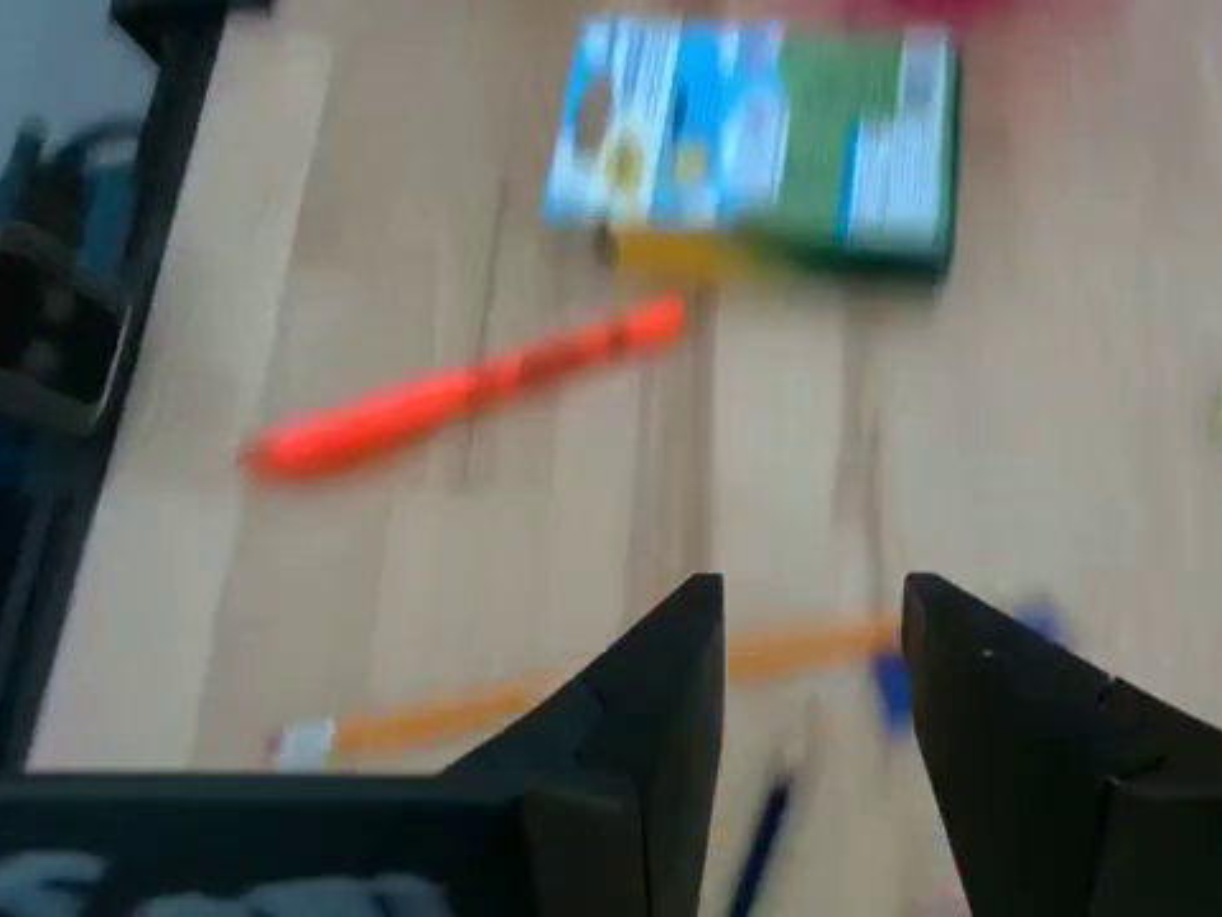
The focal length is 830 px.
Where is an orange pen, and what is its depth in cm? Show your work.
Pixel: (306, 447)
Edge pixels: (247, 467), (686, 319)
Apparent span = √((686 − 247)² + (467 − 319)²) = 463 px
Actual span ≈ 13.5 cm
Distance from the camera = focal length × actual span / apparent span = 830 × 13.5 / 463 = 24.2 cm
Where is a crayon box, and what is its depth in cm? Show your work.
Pixel: (759, 141)
Edge pixels: (555, 143), (955, 160)
Apparent span = √((955 − 555)² + (160 − 143)²) = 400 px
Actual span ≈ 11.6 cm
Distance from the camera = focal length × actual span / apparent span = 830 × 11.6 / 400 = 24.1 cm
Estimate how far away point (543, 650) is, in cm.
22.4
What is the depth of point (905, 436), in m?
0.24
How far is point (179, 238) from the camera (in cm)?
27.1
